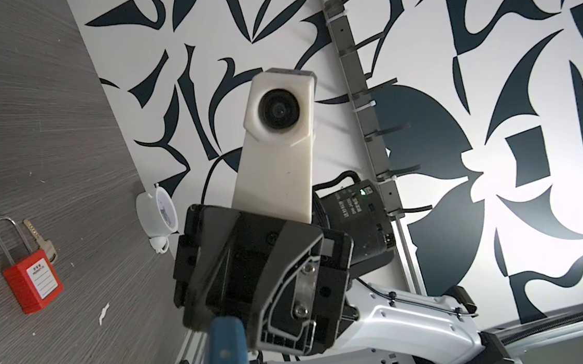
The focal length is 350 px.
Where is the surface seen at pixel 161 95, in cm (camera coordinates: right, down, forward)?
(-26.9, -16.6, 69.1)

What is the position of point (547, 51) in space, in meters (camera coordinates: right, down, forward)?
(0.434, -0.206, 0.738)

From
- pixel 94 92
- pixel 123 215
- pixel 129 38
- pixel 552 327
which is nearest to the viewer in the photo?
pixel 123 215

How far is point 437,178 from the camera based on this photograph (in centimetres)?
75.4

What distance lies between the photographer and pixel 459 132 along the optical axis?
0.74 metres

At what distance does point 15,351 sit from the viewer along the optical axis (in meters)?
0.25

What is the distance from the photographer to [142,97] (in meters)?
0.69

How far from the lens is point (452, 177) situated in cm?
75.6

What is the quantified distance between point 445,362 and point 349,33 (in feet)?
1.68

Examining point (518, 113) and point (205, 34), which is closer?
point (205, 34)

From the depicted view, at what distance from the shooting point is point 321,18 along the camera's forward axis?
699 mm

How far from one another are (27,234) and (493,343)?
504 millimetres

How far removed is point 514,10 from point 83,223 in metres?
0.78

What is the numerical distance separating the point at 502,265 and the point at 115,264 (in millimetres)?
746

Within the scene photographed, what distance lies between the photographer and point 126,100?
2.248ft

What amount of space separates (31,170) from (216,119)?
39.8 centimetres

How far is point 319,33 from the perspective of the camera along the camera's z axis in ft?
2.31

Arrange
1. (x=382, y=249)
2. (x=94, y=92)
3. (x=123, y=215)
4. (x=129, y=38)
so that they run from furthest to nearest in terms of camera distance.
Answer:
(x=129, y=38) → (x=94, y=92) → (x=123, y=215) → (x=382, y=249)

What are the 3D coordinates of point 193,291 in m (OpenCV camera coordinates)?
(-0.052, 0.055, 0.176)

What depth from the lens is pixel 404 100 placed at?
2.392ft

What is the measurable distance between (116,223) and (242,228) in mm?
401

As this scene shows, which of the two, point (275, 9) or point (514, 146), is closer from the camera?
point (275, 9)

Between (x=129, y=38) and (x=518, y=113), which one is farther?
(x=518, y=113)
